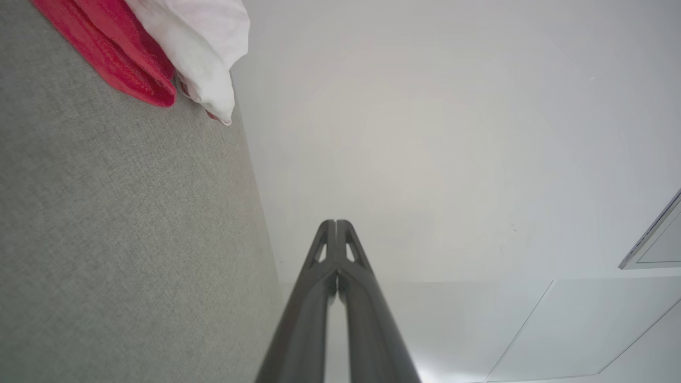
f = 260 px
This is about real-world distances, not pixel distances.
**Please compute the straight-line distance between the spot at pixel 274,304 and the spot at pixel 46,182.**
Approx. 331mm.

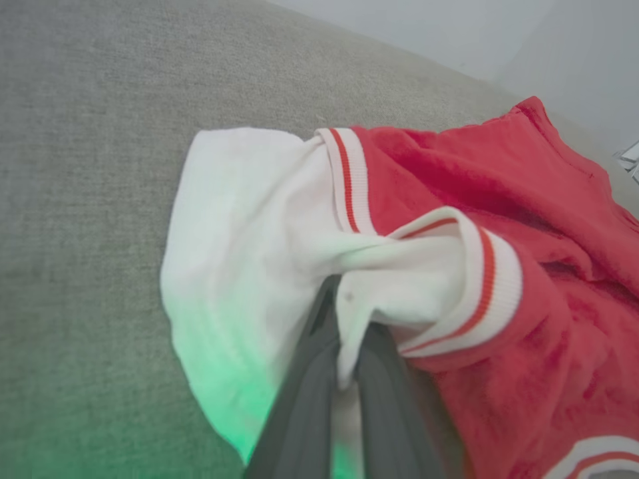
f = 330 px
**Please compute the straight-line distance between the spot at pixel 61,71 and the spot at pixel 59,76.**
Approx. 3mm.

